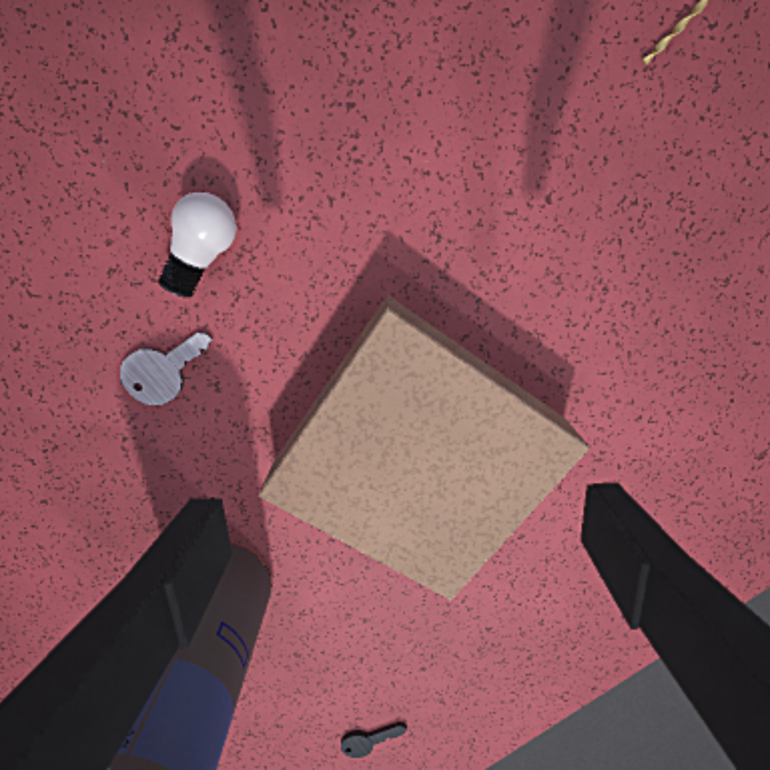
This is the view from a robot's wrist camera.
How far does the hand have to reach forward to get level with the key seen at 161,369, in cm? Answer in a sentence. The key seen at 161,369 lies ahead of the gripper tips, along the gripper axis, by 9.8 centimeters.
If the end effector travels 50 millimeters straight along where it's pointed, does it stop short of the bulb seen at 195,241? Yes.
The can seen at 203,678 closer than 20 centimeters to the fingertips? Yes.
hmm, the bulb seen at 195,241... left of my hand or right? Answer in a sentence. To grasp the bulb seen at 195,241, the jaws have to slide left.
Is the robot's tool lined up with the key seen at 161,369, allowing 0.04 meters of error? No.
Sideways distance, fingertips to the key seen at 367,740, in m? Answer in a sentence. The left/right gap between the gripper fingers and the key seen at 367,740 measures 0.021 meters left.
